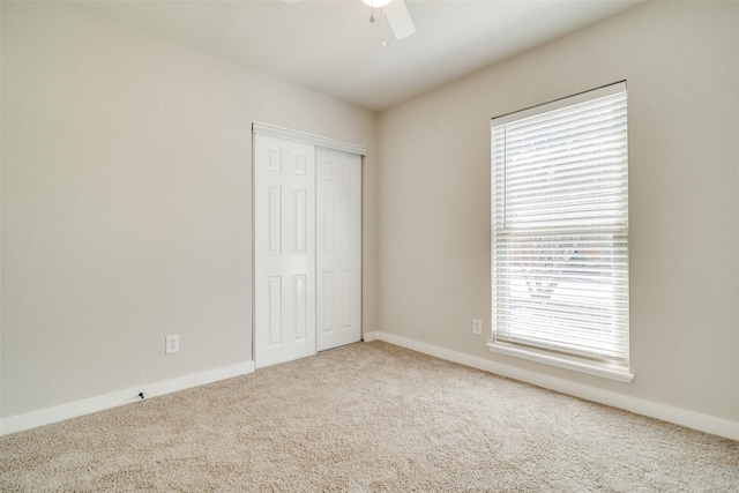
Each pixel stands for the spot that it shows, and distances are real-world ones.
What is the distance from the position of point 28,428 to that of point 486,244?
329cm

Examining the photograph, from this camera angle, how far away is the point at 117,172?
2.35m

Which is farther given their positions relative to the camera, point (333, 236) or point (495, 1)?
point (333, 236)

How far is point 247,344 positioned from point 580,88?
10.5ft

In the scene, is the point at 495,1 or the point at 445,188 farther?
the point at 445,188

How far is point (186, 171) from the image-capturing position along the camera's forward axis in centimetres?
265

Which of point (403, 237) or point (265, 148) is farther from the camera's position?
point (403, 237)

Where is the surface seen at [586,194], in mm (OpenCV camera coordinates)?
(1478, -355, 2404)

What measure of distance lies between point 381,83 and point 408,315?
7.49 feet

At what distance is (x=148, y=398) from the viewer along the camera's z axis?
7.95 ft

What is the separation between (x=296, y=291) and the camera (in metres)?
3.31

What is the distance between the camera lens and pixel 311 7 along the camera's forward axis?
216 centimetres

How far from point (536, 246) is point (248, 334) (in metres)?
2.43

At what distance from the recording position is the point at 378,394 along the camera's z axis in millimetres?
2504

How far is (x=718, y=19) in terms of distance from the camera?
6.31 feet

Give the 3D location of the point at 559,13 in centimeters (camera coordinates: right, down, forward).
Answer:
(121, -148, 224)

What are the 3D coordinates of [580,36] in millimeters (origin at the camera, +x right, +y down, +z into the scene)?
(1452, -1448, 2426)

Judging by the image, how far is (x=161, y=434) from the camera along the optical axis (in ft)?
6.46

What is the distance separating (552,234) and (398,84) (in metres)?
1.90

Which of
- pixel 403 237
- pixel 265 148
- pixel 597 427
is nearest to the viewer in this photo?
pixel 597 427

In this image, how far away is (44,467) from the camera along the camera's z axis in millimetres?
1683

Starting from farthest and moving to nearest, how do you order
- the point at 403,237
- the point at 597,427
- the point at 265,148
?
1. the point at 403,237
2. the point at 265,148
3. the point at 597,427

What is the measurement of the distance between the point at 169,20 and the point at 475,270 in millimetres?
2912
